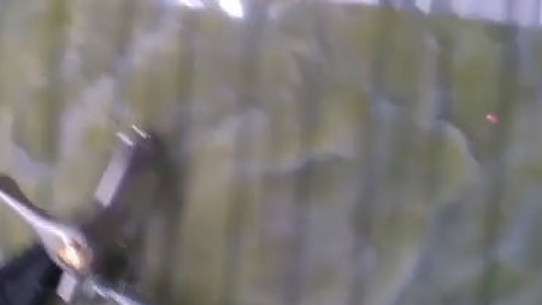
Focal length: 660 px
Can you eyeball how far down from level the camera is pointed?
84 deg.
